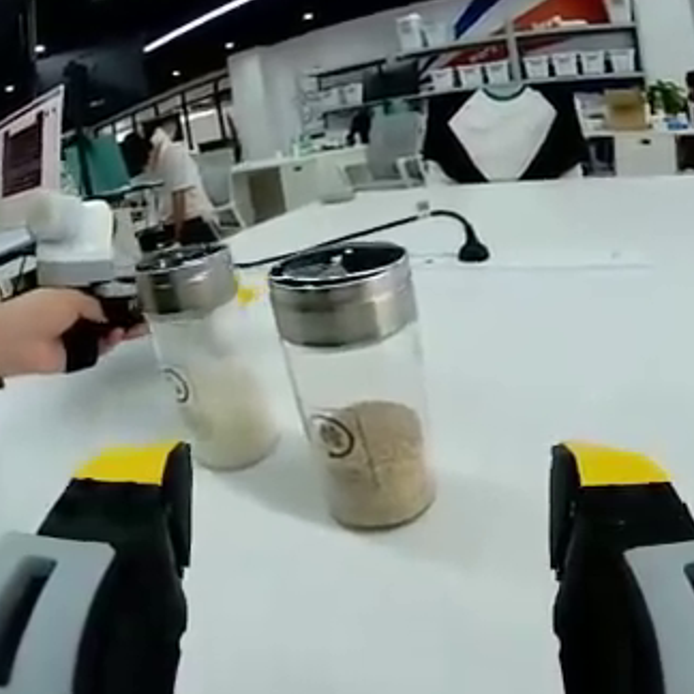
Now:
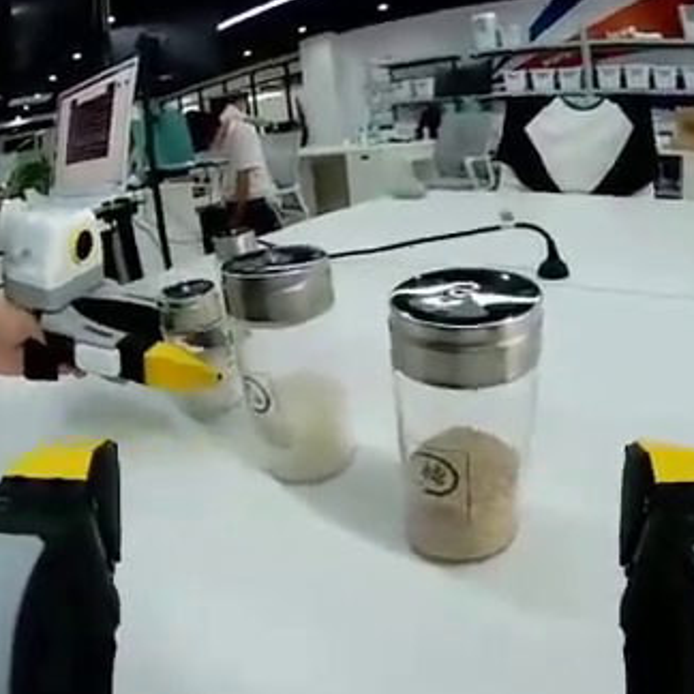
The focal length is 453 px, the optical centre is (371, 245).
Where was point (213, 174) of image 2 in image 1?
[149, 197]
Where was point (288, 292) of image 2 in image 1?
[191, 282]
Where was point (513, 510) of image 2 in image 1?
[422, 473]
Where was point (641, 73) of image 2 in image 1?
[568, 61]
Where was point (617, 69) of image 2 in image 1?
[545, 59]
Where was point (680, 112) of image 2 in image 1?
[608, 95]
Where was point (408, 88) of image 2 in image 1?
[336, 96]
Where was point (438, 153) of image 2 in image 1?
[370, 157]
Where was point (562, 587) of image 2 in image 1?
[485, 546]
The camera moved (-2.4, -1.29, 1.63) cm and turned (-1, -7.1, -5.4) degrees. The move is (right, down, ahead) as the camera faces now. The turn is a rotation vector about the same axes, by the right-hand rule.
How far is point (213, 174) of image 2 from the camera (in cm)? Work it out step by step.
In image 1: (149, 197)
Lens distortion: too large to triangulate
Depth ≈ 233.3 cm
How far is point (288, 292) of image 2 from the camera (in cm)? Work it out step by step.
In image 1: (191, 282)
Lens distortion: too large to triangulate
Depth ≈ 19.5 cm
